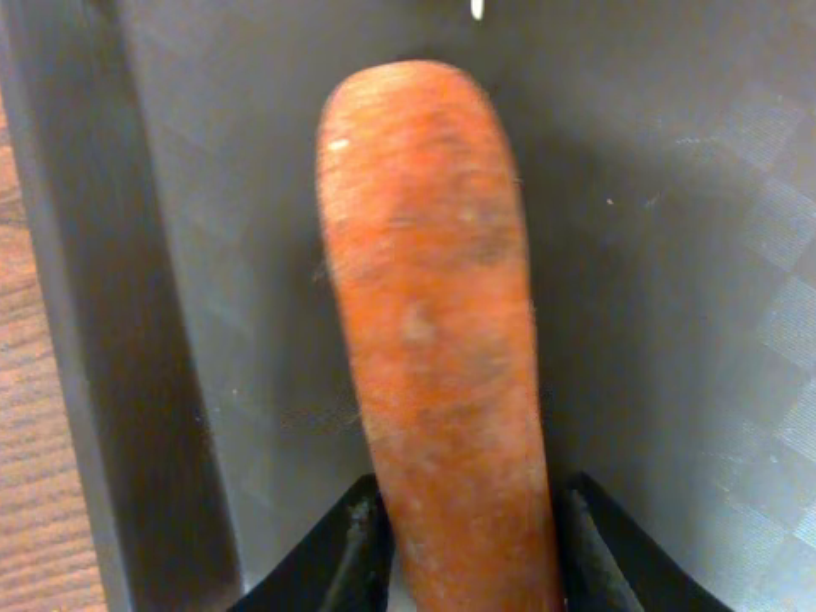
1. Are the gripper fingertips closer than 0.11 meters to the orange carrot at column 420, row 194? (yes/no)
Yes.
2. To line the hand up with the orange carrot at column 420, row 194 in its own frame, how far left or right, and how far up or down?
Left 0.007 meters; up 0.052 meters.
